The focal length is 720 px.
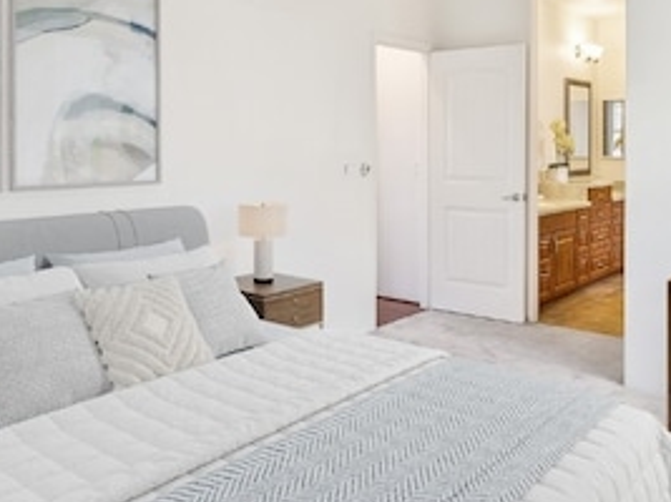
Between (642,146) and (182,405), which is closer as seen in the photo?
(182,405)

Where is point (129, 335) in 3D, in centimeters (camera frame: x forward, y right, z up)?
(238, -66, -26)

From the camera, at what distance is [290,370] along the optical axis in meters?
2.46

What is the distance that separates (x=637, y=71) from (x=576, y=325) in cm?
217

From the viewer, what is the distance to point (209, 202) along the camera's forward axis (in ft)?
12.5

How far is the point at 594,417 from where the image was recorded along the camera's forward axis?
2.12 metres

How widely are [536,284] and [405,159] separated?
1411 mm

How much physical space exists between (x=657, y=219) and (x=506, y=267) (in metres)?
1.61

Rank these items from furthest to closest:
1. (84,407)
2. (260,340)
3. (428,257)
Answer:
(428,257)
(260,340)
(84,407)

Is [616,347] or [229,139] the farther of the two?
[616,347]

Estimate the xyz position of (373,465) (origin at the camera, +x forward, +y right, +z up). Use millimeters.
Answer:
(1815, 90, -500)

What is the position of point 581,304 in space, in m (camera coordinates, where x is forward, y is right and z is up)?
(5.96, 1.99, -0.40)

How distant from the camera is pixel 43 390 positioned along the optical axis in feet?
7.11

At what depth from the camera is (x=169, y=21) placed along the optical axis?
3.47 m

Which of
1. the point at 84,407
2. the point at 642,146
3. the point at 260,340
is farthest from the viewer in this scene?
the point at 642,146

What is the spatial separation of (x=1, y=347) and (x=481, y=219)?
3.90 m

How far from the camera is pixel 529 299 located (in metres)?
5.35

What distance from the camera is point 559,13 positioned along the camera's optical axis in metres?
7.05

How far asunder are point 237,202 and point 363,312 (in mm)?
1384

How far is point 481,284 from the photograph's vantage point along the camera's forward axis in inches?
216

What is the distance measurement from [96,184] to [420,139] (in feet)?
9.92

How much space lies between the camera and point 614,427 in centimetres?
207

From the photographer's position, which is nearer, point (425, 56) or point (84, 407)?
point (84, 407)
